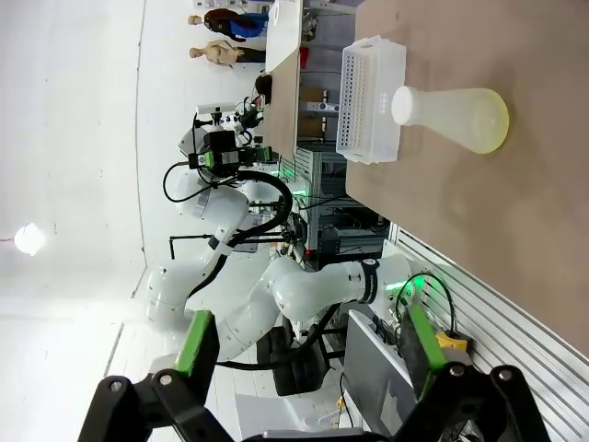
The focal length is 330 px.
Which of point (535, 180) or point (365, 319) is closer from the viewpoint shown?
point (535, 180)

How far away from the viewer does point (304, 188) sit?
2.036 m

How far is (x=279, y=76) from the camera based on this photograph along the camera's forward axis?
197.4 cm

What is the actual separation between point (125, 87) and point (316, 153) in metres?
3.554

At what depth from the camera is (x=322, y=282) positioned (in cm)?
83.0

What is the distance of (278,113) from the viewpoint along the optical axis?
202.9cm

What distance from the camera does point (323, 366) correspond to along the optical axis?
7.750 ft

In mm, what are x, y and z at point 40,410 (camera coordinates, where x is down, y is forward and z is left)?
(1662, 2027, 2317)

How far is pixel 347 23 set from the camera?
2.876 m

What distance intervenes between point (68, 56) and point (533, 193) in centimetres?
533.2

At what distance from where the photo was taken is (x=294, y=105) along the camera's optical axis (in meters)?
1.626

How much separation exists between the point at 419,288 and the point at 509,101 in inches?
23.20

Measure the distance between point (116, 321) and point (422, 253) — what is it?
151.58 inches

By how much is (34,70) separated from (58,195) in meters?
1.976

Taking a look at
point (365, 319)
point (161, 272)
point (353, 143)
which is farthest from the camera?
point (365, 319)

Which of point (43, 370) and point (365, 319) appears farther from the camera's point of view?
point (43, 370)

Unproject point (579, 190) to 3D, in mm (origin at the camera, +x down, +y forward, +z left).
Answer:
(-44, 299, -345)

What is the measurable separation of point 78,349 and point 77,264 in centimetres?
205.7

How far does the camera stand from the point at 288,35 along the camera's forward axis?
1716 mm

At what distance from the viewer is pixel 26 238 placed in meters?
3.986

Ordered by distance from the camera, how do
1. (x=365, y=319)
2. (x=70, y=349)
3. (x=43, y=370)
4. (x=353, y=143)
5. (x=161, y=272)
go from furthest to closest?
(x=70, y=349) → (x=43, y=370) → (x=365, y=319) → (x=353, y=143) → (x=161, y=272)

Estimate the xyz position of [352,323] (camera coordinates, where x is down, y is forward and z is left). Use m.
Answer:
(0.351, 1.161, -0.205)

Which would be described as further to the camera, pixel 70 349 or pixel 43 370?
pixel 70 349
